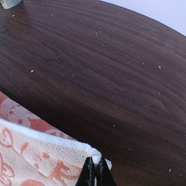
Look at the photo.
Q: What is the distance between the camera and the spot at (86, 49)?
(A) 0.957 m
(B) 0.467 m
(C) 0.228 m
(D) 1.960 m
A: C
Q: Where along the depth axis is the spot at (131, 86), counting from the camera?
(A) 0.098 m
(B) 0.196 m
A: B
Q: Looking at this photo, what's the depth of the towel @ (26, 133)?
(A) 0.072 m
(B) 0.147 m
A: B
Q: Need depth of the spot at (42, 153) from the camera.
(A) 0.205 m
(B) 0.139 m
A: B
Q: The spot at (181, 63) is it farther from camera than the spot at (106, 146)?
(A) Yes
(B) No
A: A
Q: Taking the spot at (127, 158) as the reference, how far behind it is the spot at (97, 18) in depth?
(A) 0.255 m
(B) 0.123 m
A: B
